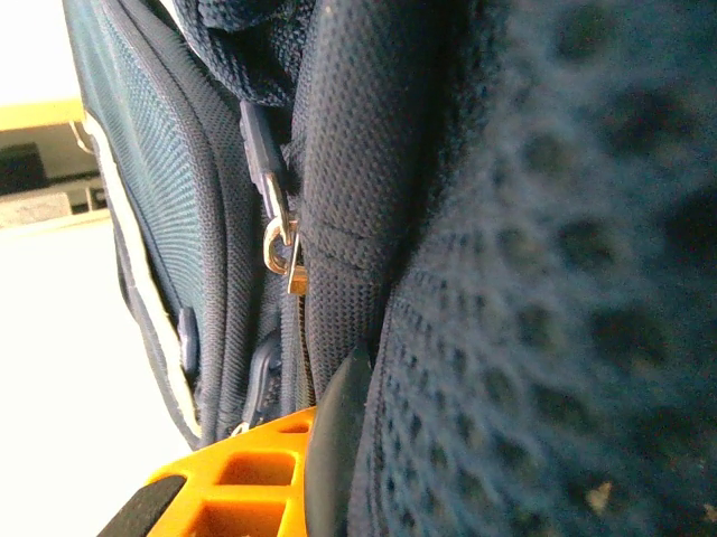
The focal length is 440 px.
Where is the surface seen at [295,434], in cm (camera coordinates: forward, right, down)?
(7.6, -1.1, 2.9)

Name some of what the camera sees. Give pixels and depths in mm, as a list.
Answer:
- small brass clasp (281,252): 102 mm

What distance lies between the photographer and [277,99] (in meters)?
0.093

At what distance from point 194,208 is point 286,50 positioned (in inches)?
2.30

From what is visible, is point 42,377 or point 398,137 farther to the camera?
point 42,377

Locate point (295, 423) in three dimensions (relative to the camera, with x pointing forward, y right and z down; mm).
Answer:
(81, -11, 29)

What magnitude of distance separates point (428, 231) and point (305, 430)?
0.042 metres

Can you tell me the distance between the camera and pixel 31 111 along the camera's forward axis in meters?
0.529

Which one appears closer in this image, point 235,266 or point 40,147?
point 235,266

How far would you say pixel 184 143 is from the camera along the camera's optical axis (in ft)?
0.389

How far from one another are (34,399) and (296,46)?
2.486 ft

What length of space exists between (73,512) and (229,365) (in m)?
0.682

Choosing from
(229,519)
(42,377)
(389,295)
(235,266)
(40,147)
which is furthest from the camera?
(40,147)

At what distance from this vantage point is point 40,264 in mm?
682

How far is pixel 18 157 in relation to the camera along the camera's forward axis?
2.717m

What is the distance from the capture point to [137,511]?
0.055 meters

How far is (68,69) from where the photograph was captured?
1.646 ft

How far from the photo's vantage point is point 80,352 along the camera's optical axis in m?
0.680
